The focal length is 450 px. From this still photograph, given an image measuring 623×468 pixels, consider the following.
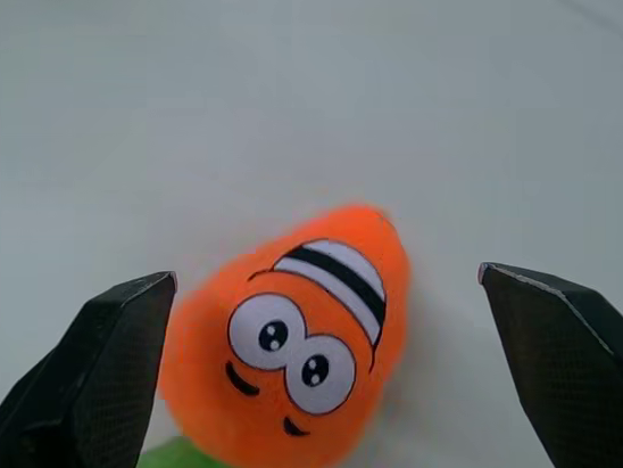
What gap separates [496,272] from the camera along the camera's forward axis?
0.328 ft

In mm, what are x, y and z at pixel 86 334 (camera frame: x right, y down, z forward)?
(-34, 15, 67)

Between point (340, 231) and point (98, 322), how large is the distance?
0.094 metres

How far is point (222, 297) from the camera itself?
0.419 feet

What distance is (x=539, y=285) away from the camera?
0.084 meters

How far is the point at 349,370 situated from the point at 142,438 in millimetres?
63

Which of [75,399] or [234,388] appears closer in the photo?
[75,399]

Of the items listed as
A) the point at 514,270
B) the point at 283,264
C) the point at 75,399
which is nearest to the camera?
the point at 75,399

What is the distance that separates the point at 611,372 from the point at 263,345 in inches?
3.08

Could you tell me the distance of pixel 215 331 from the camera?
0.122 m

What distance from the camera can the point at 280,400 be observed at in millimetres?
119

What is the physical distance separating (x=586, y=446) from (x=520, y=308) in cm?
2.6

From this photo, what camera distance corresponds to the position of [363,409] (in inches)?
5.29

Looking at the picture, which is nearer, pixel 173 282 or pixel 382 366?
pixel 173 282

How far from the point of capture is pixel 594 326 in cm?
7.1

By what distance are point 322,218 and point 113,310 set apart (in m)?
0.104

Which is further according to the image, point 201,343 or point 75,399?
point 201,343

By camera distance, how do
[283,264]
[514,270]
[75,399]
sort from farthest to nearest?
[283,264] > [514,270] > [75,399]

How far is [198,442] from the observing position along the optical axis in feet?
0.398

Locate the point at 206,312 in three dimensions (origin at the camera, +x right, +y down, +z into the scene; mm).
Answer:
(-30, 22, 127)

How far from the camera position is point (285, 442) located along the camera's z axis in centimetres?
12.1

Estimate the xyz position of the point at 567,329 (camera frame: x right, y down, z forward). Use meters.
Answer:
(0.042, 0.016, 0.075)
